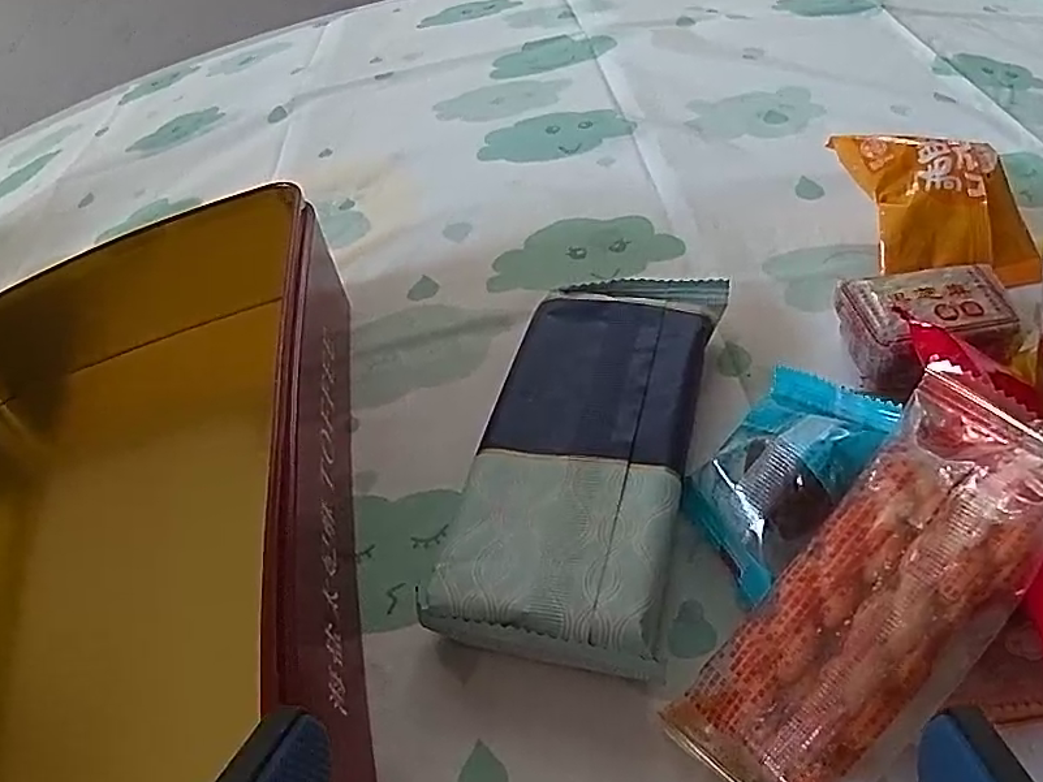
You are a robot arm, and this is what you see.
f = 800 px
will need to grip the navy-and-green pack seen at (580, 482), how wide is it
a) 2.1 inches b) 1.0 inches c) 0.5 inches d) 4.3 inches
a
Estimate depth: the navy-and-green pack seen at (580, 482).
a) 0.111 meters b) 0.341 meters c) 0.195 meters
c
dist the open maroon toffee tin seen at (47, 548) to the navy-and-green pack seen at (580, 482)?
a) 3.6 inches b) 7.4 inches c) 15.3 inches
b
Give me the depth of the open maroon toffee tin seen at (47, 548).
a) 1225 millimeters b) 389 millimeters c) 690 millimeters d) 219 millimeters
d
